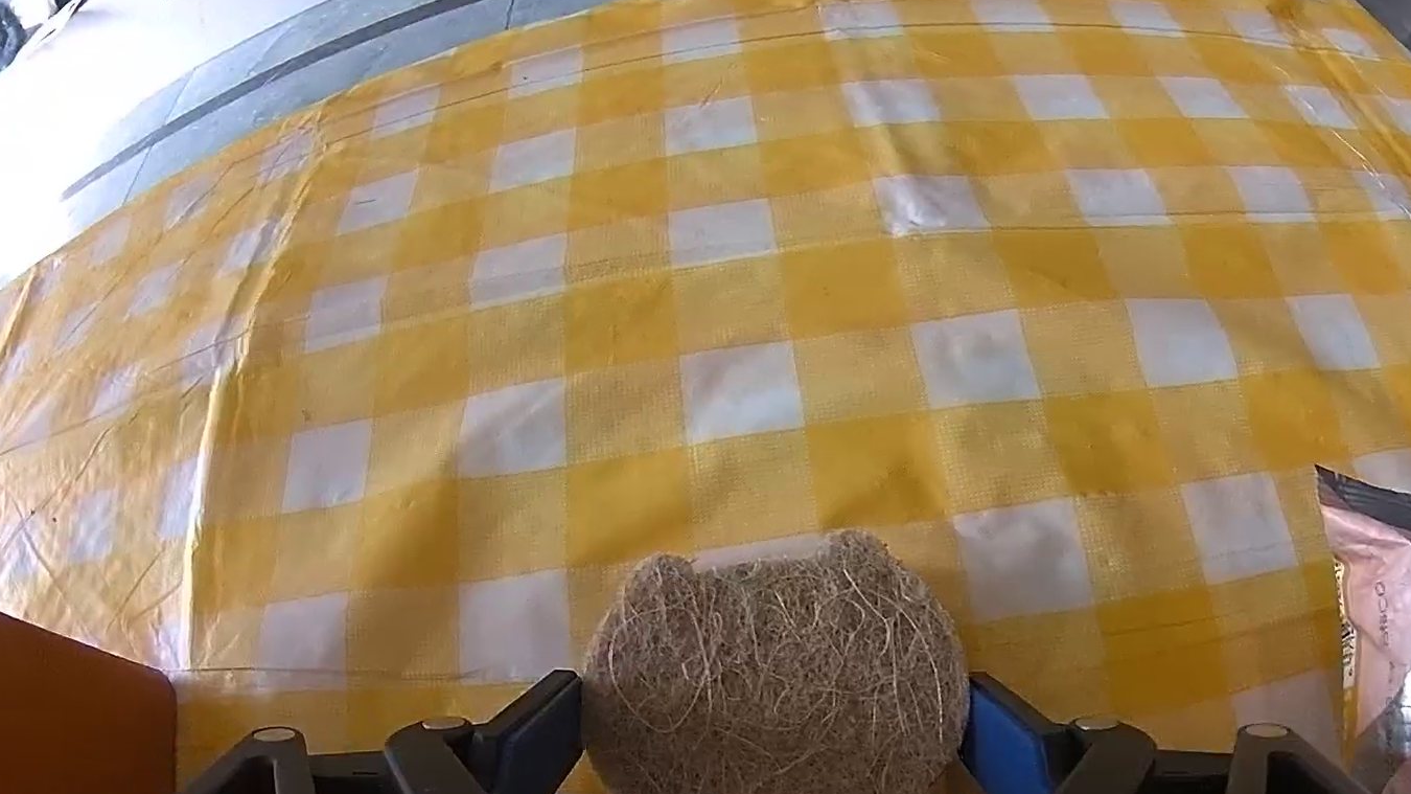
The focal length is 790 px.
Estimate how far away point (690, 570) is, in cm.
14.5
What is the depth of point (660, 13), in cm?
26.9
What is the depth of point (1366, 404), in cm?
18.1
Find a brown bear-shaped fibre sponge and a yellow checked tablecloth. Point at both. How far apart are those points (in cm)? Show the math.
Brown bear-shaped fibre sponge: pixel (770, 642), depth ≈ 13.7 cm
Yellow checked tablecloth: pixel (770, 276), depth ≈ 21.0 cm
Gap in the image plane ≈ 8.7 cm
Depth gap = 21.0 - 13.7 = 7.3 cm
Total distance = sqrt(gap in the image plane^2 + depth gap^2) = sqrt(8.7^2 + 7.3^2) = 11.4 cm
